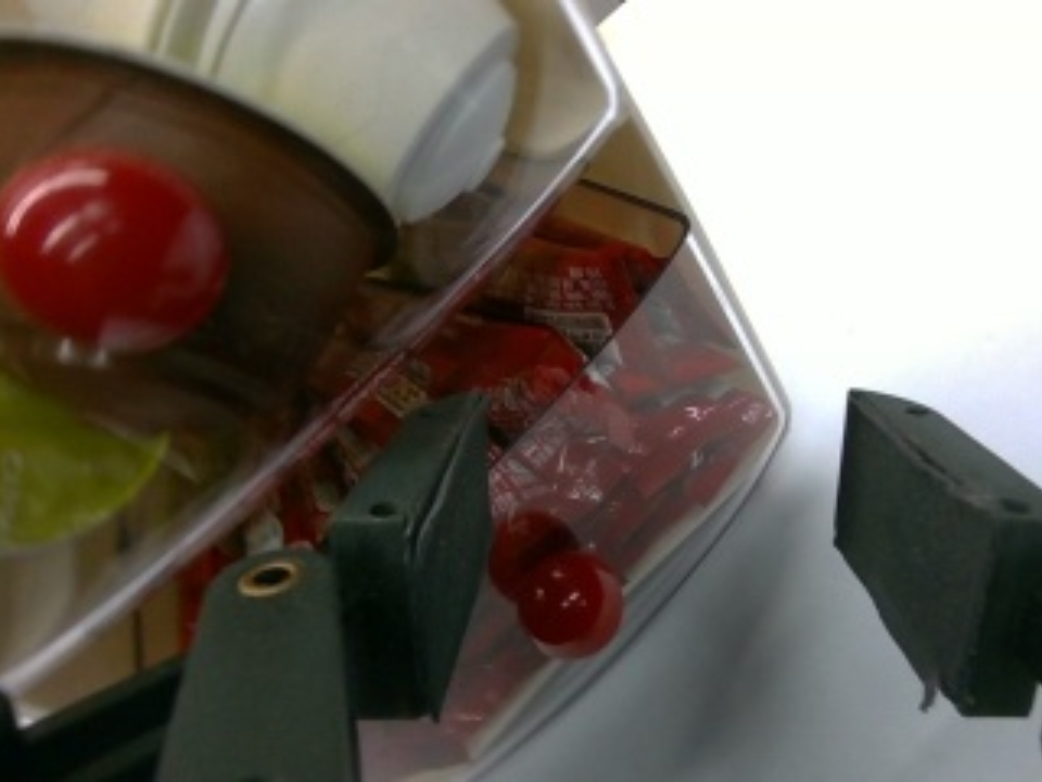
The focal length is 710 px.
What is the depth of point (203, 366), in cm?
7.9
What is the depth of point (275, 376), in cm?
8.7
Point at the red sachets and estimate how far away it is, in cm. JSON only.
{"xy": [571, 382], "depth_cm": 12.5}
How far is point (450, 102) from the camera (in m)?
0.090
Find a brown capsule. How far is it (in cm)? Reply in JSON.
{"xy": [291, 249], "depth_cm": 8.2}
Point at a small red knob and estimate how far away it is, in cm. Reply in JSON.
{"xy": [571, 597], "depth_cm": 11.3}
